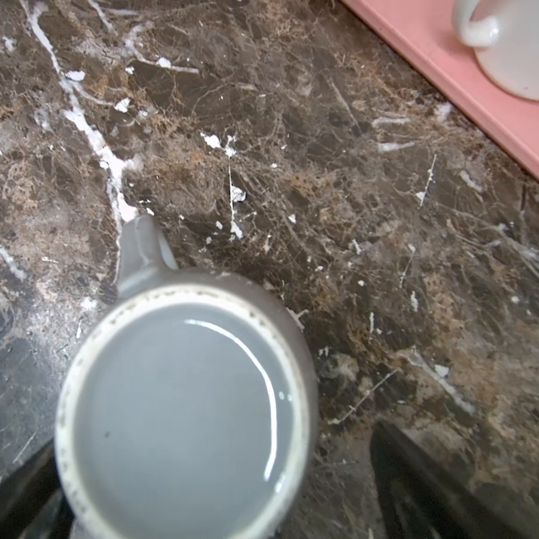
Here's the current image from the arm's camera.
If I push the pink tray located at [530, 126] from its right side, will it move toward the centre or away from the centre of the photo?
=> toward the centre
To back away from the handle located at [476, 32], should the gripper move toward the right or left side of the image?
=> left
